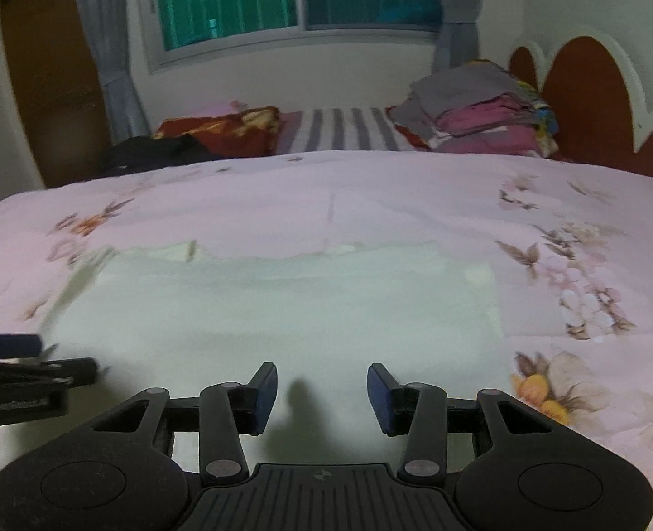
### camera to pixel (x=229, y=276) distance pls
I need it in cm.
About 28.1 centimetres

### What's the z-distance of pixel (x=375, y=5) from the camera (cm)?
About 140.9 centimetres

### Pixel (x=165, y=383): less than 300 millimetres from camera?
Yes

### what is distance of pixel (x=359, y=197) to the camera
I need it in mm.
About 369 millimetres

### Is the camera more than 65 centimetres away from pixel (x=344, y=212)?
No

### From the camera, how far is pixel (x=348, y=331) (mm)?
About 228 millimetres

